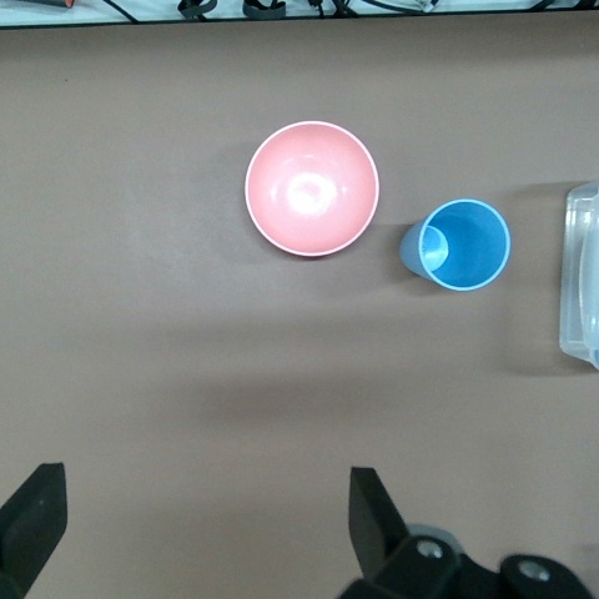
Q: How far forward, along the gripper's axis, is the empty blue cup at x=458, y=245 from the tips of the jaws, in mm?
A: ~354 millimeters
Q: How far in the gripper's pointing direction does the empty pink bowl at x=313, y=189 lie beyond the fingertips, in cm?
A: ~37.6 centimeters
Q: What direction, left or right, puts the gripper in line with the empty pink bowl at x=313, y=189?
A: right
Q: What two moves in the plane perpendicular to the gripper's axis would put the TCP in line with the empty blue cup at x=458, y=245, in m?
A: right 0.241 meters, up 0.079 meters
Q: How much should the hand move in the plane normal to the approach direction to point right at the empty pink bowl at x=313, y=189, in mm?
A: right 90 millimeters, up 139 millimeters
